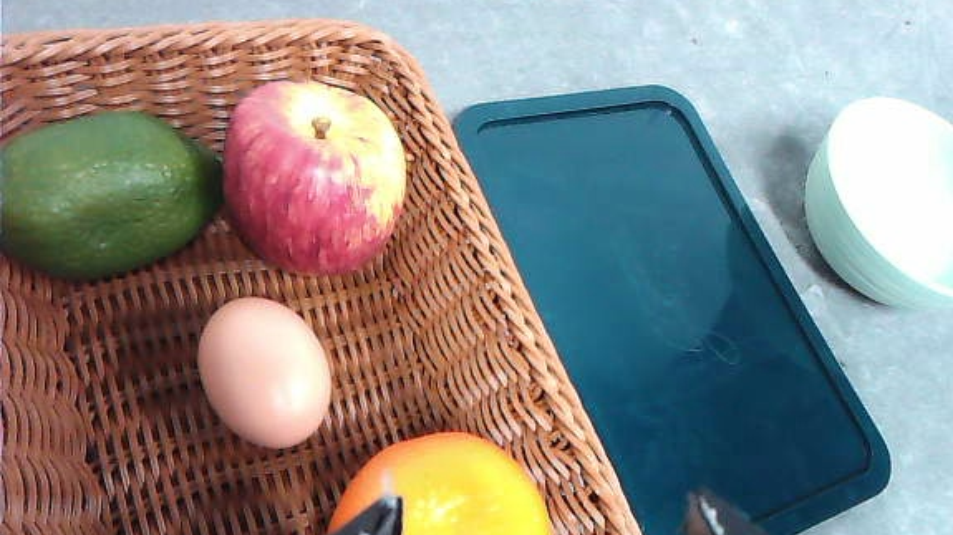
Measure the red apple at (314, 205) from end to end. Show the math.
Physical size ≈ 7.6 cm
Edge pixels: (314, 83), (314, 272)
Size in the image = 272 - 83 = 189 px
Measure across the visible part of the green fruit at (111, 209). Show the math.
Physical size ≈ 6.0 cm
Edge pixels: (111, 111), (111, 274)
Size in the image = 274 - 111 = 163 px
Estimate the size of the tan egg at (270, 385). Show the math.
Physical size ≈ 5.8 cm
Edge pixels: (230, 304), (299, 442)
Size in the image = sqrt((299 - 230)^2 + (442 - 304)^2) = 154 px
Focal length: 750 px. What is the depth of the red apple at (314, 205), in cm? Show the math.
Depth = focal length * physical size / size in the image = 750 * 7.6 / 189 = 30.2 cm
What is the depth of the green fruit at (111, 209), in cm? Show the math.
Depth = focal length * physical size / size in the image = 750 * 6.0 / 163 = 27.6 cm
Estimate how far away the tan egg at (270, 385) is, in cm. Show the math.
Depth = focal length * physical size / size in the image = 750 * 5.8 / 154 = 28.2 cm
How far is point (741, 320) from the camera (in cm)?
42.0
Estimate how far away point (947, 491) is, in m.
0.42
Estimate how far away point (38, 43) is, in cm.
28.3
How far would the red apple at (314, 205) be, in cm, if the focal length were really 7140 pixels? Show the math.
Depth = focal length * physical size / size in the image = 7140 * 7.6 / 189 = 287.1 cm
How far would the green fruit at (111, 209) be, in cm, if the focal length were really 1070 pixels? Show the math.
Depth = focal length * physical size / size in the image = 1070 * 6.0 / 163 = 39.4 cm
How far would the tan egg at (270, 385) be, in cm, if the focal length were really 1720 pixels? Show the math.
Depth = focal length * physical size / size in the image = 1720 * 5.8 / 154 = 64.8 cm
